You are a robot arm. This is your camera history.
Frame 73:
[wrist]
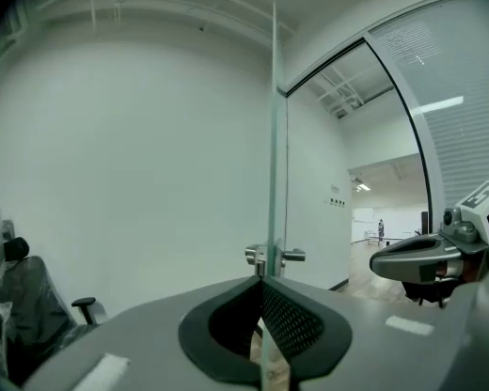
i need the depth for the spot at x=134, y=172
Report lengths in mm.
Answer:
818 mm
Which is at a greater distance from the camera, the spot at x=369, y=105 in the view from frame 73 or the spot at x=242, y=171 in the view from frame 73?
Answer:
the spot at x=369, y=105 in the view from frame 73
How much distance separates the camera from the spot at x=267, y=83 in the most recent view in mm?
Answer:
1460 mm
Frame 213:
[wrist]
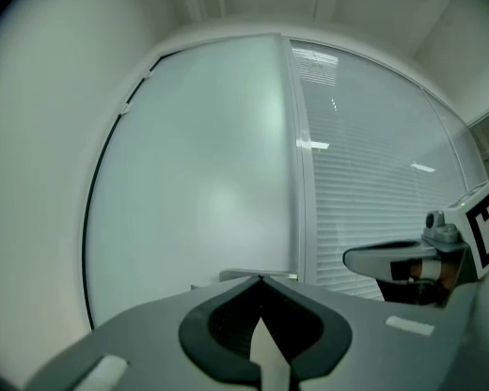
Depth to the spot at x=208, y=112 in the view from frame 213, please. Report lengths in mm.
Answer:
485 mm
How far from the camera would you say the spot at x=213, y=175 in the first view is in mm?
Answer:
1060 mm
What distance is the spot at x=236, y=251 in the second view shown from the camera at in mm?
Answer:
340 mm
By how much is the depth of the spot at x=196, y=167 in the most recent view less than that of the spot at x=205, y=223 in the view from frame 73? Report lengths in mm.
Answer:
568 mm
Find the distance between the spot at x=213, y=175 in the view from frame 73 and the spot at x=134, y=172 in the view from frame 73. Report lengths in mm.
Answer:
540 mm
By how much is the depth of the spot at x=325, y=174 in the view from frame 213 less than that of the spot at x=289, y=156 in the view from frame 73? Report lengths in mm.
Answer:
1141 mm
